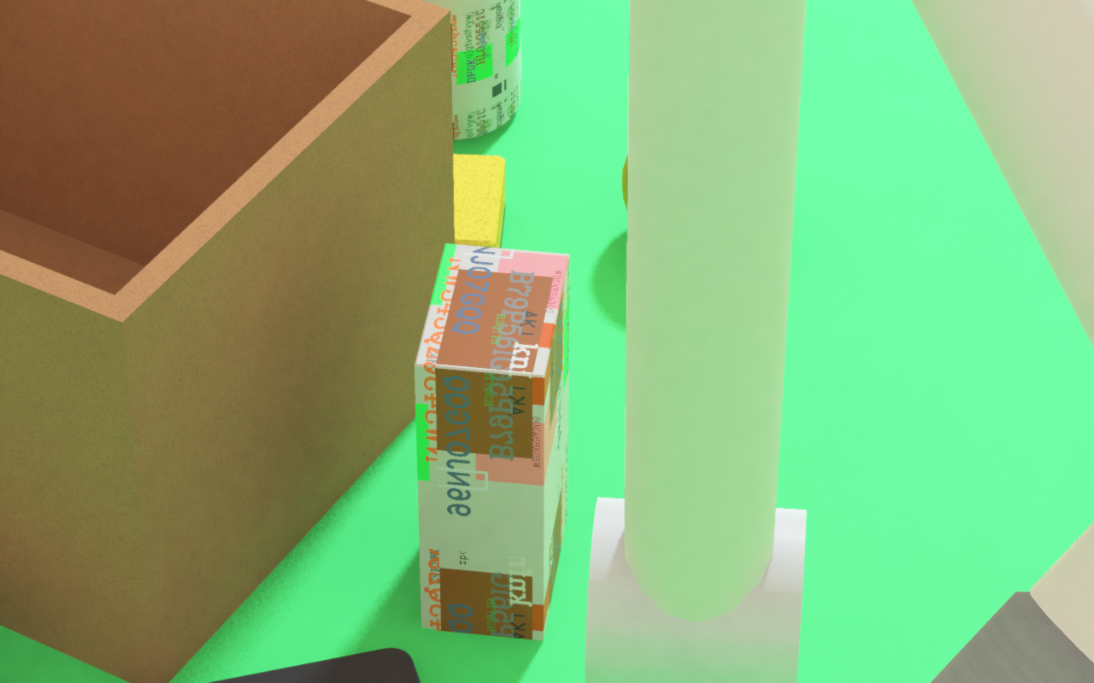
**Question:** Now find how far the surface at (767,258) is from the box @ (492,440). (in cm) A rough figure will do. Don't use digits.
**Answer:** Thirty-one centimetres

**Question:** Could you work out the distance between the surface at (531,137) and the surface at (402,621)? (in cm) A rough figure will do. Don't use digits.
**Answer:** Thirty-eight centimetres

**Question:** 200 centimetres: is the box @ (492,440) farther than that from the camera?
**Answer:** No

